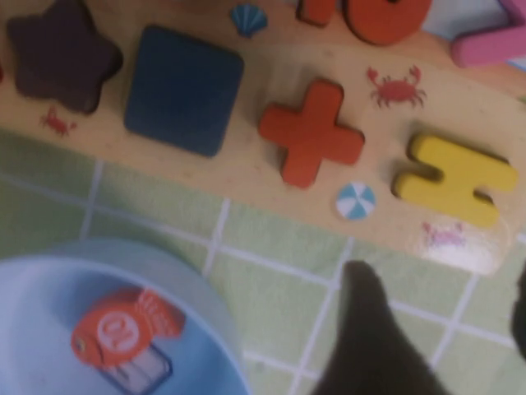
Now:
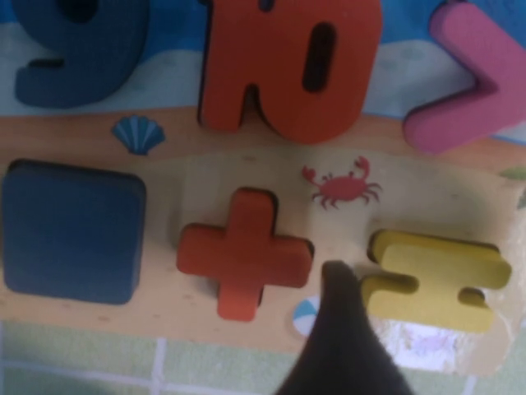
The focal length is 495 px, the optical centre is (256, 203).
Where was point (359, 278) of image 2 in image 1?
[395, 171]
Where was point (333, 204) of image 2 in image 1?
[386, 103]
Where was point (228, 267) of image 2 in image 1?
[297, 139]
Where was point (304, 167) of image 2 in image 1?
[369, 67]
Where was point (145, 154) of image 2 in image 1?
[249, 37]
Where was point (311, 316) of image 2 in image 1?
[352, 199]
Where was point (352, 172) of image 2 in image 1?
[406, 77]
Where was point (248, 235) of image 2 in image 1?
[318, 115]
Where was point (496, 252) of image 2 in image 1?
[508, 164]
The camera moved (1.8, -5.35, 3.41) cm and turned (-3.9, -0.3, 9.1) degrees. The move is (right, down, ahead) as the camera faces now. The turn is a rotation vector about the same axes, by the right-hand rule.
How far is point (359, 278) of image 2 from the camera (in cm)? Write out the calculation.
Same point in image 1: (395, 171)
Lens distortion: small
With the camera's turn undone = (395, 171) rotated by (3.9, 0.3, -9.1) degrees = (389, 115)
Parallax in y = 115 - 278 = -163 px
Pixels from centre = 115 - 203 = -88 px
Depth = (focal length * move down - pixels from centre * move ahead) / parallax = (495 * (-5.35) - (-88) * 3.41) / (-163) = (-2648.25 - (-300.08)) / (-163) = -2348.17 / (-163) = 14.4 cm
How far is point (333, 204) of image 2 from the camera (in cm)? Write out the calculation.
Same point in image 1: (386, 103)
Lens distortion: small
With the camera's turn undone = (386, 103) rotated by (3.9, 0.3, -9.1) degrees = (371, 47)
Parallax in y = 47 - 204 = -157 px
Pixels from centre = 47 - 203 = -156 px
Depth = (focal length * move down - pixels from centre * move ahead) / parallax = (495 * (-5.35) - (-156) * 3.41) / (-157) = (-2648.25 - (-531.96)) / (-157) = -2116.29 / (-157) = 13.5 cm
